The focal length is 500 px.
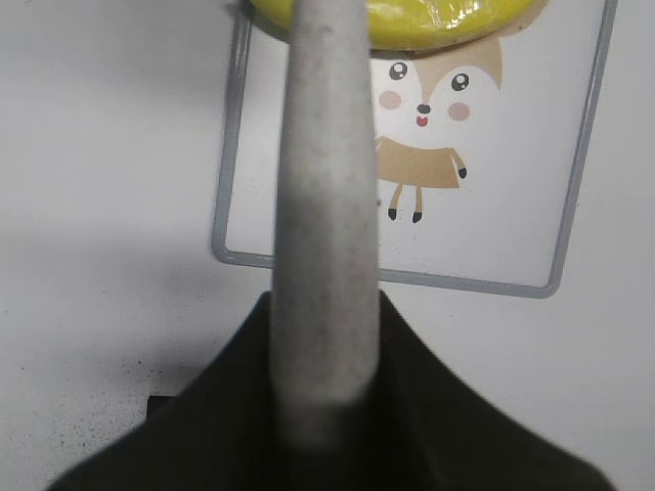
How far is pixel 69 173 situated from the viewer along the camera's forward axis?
0.283 metres

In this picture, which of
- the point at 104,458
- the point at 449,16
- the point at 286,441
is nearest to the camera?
the point at 104,458

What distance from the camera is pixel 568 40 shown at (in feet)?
1.005

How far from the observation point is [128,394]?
1.005 ft

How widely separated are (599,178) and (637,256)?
61mm

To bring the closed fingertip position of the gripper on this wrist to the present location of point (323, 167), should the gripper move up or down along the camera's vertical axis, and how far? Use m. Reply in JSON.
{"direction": "up", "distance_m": 0.034}

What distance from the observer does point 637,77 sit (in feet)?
1.039

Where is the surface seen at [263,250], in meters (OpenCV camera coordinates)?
(-0.040, 0.014, 0.301)

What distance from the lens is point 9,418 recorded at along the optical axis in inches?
11.76

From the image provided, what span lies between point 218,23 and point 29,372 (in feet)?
0.755

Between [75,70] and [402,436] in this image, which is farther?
[75,70]

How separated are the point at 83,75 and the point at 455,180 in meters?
0.222

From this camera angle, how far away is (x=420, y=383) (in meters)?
0.079

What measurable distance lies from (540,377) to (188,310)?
9.33 inches

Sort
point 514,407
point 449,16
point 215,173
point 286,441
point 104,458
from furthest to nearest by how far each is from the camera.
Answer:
point 514,407, point 215,173, point 449,16, point 286,441, point 104,458

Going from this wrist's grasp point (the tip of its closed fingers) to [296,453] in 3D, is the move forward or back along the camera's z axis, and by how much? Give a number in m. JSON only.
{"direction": "back", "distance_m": 0.042}

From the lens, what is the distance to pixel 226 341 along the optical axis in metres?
0.310

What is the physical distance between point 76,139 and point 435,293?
0.764 ft

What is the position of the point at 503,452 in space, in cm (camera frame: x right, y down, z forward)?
(2.1, 2.7, 6.1)

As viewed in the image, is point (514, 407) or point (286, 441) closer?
point (286, 441)

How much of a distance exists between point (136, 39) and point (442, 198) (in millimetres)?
198

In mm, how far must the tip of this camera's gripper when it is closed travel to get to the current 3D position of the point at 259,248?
184

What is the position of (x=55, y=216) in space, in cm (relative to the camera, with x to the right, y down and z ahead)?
(-15.5, -0.6, 28.6)

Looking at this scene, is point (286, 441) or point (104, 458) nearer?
point (104, 458)

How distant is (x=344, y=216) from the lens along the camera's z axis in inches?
2.94

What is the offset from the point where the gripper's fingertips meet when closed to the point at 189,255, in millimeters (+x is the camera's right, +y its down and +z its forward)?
(-82, -8, 178)

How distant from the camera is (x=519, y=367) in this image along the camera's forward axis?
339 mm
